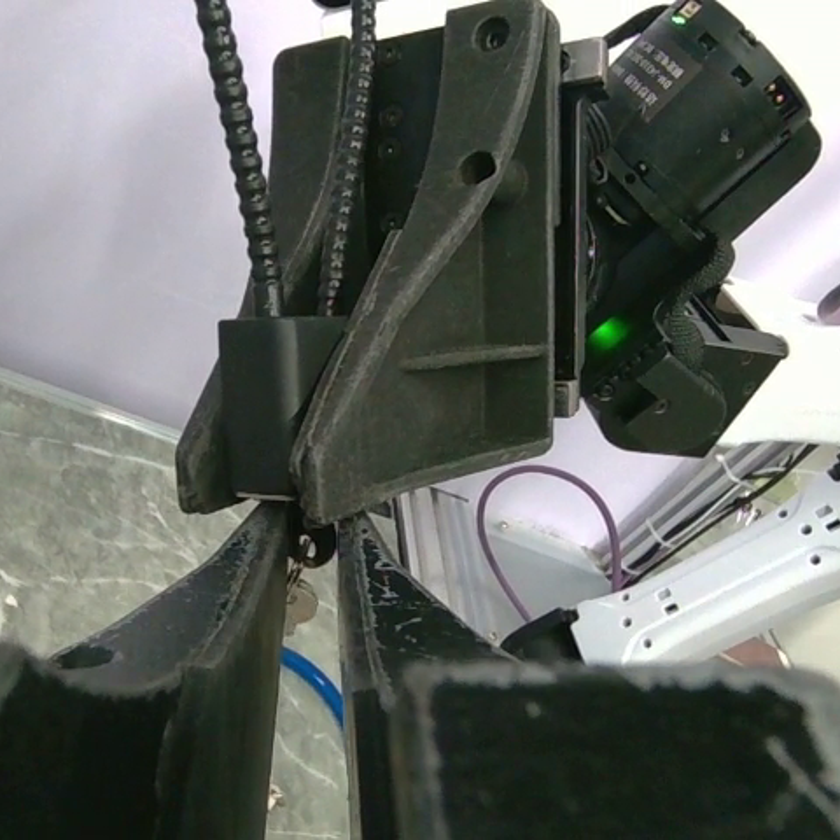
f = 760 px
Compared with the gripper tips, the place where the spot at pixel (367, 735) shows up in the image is lower.
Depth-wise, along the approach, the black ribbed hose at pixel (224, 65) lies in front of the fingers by 1.8 inches.
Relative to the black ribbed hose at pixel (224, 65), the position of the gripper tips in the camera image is lower.
